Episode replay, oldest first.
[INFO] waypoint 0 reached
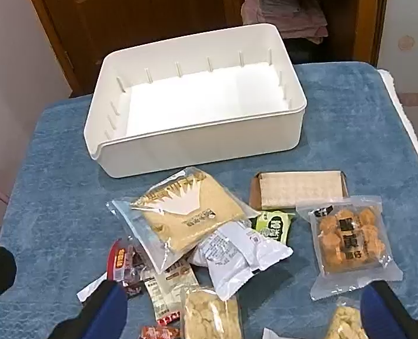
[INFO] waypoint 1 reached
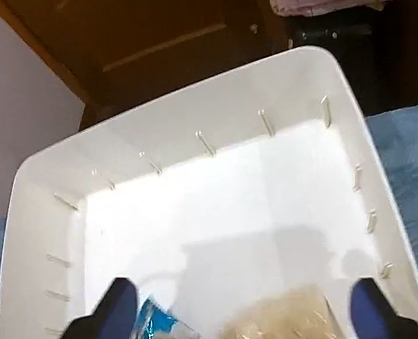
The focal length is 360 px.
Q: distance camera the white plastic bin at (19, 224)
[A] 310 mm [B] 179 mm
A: A
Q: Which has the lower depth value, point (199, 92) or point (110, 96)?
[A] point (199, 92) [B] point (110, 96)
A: A
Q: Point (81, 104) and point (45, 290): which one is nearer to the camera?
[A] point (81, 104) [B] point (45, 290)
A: B
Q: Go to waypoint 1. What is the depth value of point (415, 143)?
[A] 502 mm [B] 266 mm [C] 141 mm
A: B
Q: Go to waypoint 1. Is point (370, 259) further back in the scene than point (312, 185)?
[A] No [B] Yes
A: A
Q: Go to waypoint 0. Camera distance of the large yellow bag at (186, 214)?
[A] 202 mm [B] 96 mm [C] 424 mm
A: C
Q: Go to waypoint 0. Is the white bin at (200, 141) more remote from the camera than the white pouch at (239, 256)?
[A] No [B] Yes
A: B
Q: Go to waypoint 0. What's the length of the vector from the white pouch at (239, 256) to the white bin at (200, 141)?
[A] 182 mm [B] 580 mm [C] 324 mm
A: A
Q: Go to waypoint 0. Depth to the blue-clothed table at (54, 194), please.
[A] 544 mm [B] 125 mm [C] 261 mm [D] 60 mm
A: A
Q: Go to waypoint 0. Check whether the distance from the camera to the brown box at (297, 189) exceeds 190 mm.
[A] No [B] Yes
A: B
